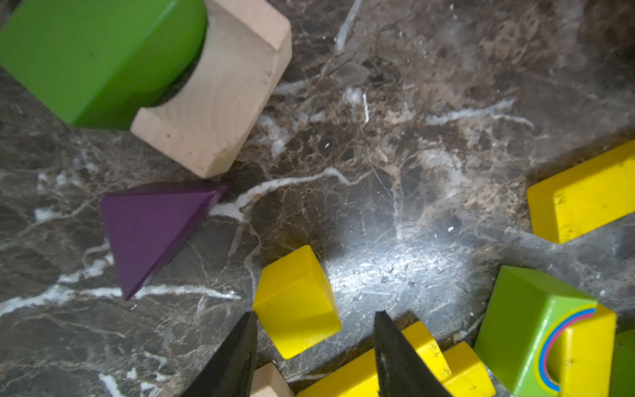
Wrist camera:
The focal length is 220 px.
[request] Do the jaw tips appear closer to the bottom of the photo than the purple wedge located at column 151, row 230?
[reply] Yes
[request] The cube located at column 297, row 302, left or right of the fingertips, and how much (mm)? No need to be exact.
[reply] 8mm to the left
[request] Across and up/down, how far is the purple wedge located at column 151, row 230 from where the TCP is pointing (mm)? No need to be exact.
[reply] 61mm to the left, 40mm up
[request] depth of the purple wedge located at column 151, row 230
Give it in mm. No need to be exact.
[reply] About 83mm
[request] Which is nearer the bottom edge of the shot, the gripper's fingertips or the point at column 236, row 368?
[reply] The point at column 236, row 368
